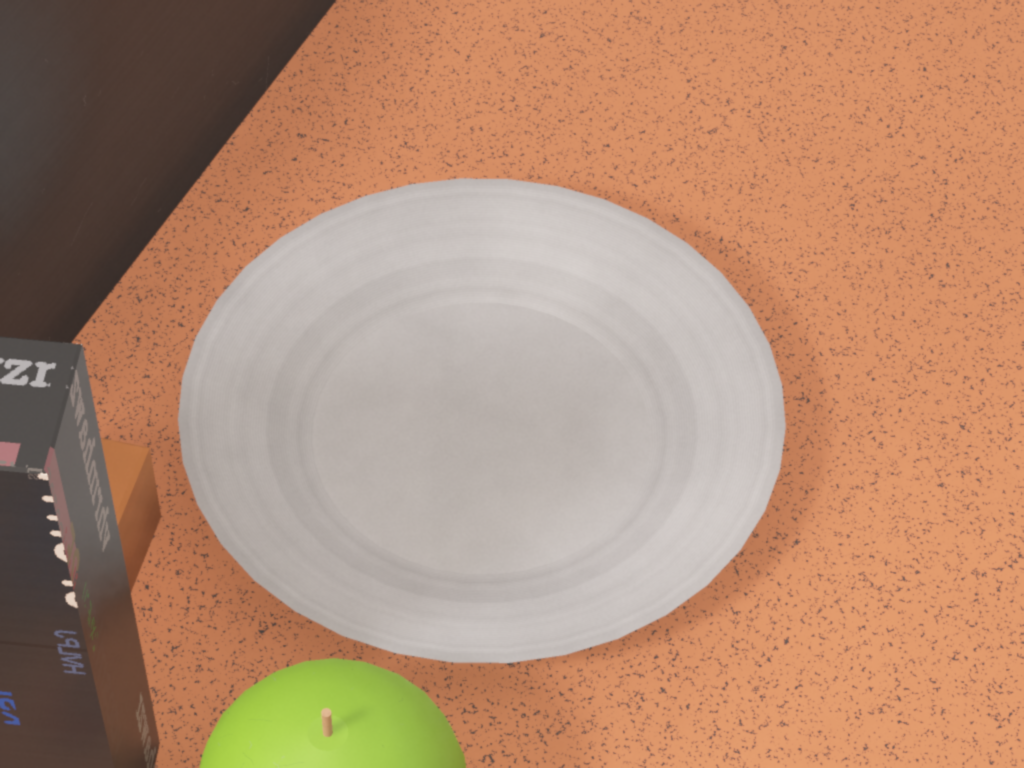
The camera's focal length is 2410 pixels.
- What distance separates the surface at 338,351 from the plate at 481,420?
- roughly 5.2 centimetres
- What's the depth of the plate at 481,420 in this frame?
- roughly 74.7 centimetres
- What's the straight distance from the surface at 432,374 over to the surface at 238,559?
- roughly 9.8 centimetres
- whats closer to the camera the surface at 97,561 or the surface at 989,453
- the surface at 97,561
